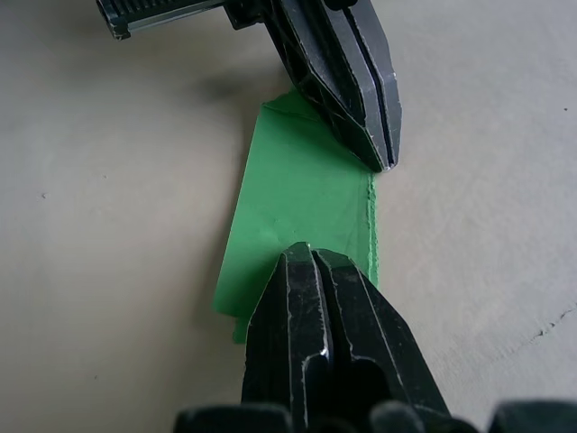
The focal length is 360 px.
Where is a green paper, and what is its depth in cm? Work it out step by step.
Position in the image: (307, 191)
Opposite edges: (236, 209), (376, 243)
Span in pixels = √((376 - 236)² + (243 - 209)²) = 144 px
Physical span ≈ 4.6 cm
Depth = focal length · physical span / span in pixels = 360 · 4.6 / 144 = 11.5 cm
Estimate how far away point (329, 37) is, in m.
0.110
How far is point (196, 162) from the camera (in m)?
0.126
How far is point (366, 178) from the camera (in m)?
0.124
